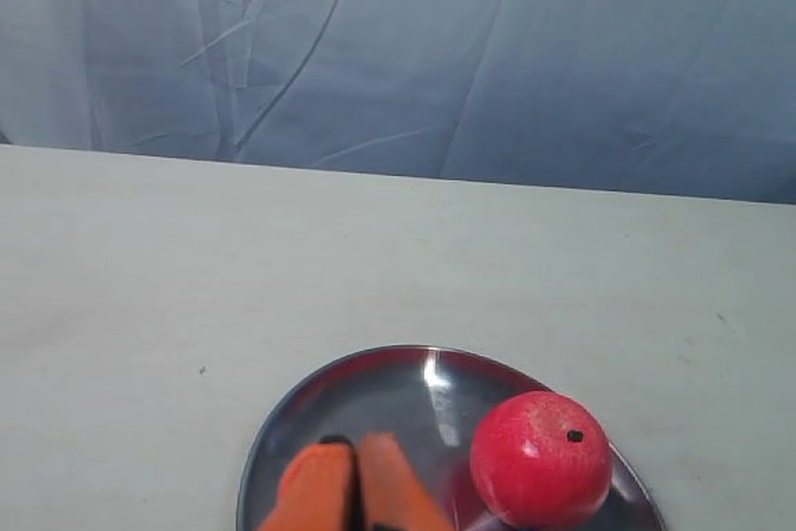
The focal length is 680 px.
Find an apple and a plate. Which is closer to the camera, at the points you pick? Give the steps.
Apple: at (540, 451), depth ≈ 36.8 cm
Plate: at (426, 394), depth ≈ 45.8 cm
Compare the depths: 36.8 < 45.8
Answer: apple
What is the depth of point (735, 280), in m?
0.651
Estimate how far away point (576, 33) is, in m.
0.708
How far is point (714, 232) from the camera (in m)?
0.711
